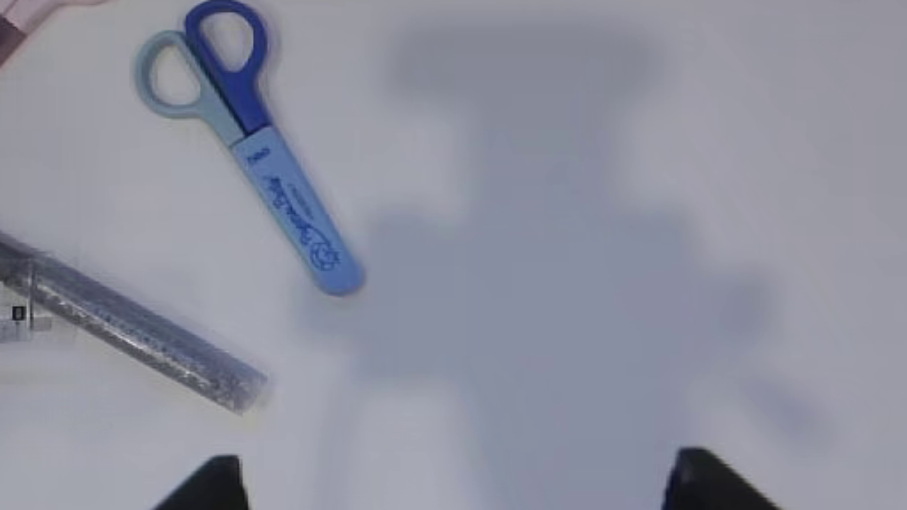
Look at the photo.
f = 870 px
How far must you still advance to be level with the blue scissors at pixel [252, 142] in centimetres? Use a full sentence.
The along-axis distance from the fingertips to the blue scissors at pixel [252, 142] works out to 21.7 cm.
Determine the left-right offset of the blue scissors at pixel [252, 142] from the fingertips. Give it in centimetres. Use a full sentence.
The lateral shift required before the jaws line up with the blue scissors at pixel [252, 142] is 6.9 cm left.
